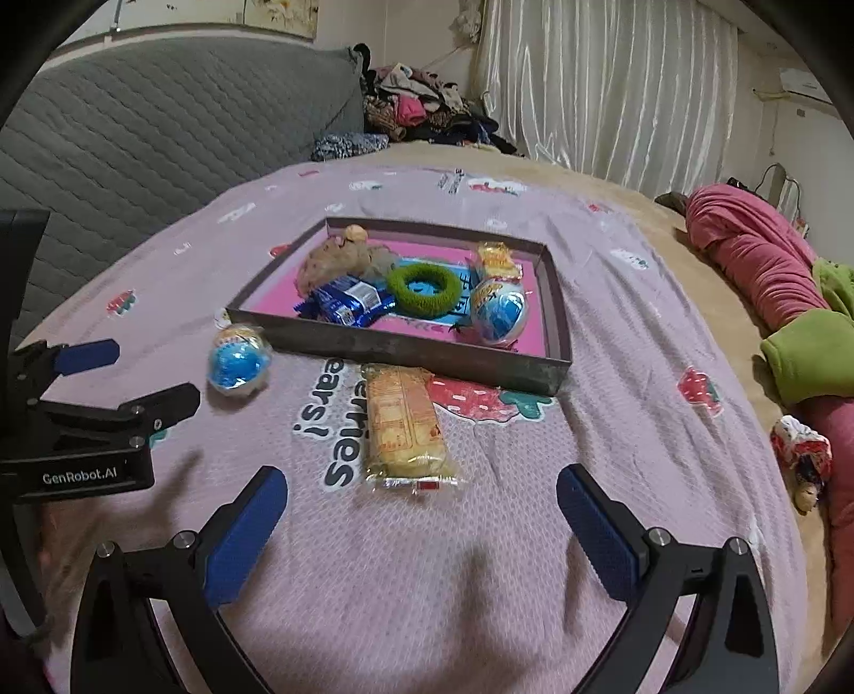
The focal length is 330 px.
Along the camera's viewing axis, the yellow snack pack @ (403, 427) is 181 mm out.
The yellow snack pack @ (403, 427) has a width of 42 mm.
